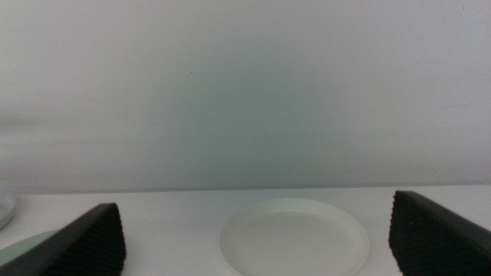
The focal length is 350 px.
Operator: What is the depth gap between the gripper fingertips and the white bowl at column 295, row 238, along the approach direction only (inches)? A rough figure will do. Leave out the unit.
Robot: 12
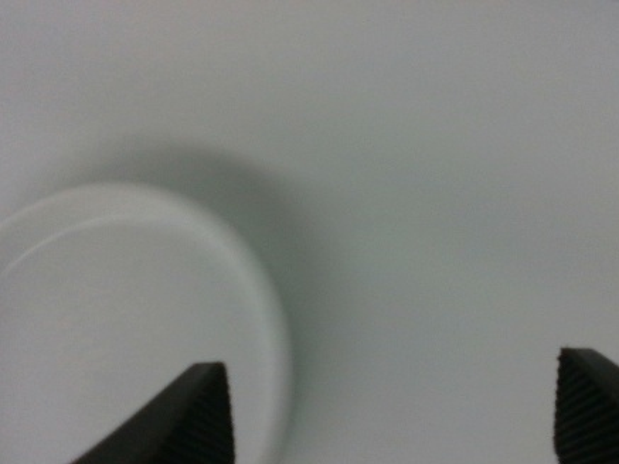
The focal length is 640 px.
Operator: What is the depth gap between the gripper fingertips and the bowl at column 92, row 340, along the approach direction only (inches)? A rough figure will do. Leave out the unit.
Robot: 7
